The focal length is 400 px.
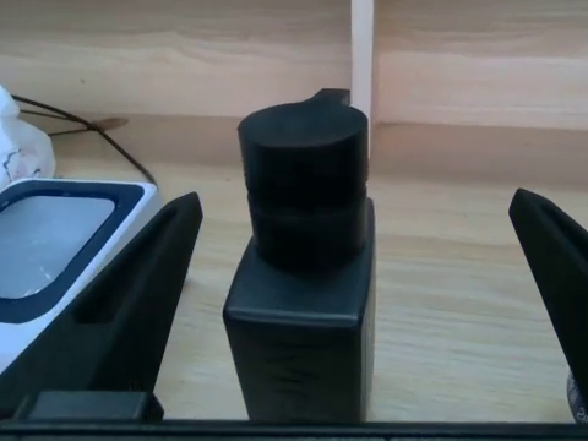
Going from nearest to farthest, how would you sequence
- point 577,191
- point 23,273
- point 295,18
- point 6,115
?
point 23,273 → point 577,191 → point 6,115 → point 295,18

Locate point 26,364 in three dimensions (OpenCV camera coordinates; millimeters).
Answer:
(-44, 24, 70)

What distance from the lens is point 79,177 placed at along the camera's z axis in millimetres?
414

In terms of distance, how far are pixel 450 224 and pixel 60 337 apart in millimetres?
265

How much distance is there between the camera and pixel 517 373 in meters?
0.187

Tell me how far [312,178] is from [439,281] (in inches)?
7.44

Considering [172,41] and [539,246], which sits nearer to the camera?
[539,246]

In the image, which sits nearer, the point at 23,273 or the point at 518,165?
the point at 23,273

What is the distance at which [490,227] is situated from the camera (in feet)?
0.916

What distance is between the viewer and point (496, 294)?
22.8 cm

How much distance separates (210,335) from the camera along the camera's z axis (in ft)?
0.751

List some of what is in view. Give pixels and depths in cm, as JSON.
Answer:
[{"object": "bottle", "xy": [303, 282], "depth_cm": 9.6}]

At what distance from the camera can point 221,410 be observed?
19.1cm

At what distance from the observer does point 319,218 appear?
8.8cm

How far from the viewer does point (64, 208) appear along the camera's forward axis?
0.220 metres

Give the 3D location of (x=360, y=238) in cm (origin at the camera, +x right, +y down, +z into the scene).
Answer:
(1.7, 0.4, 9.9)

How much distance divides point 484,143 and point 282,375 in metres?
0.366

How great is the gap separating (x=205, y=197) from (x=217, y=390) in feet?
0.624
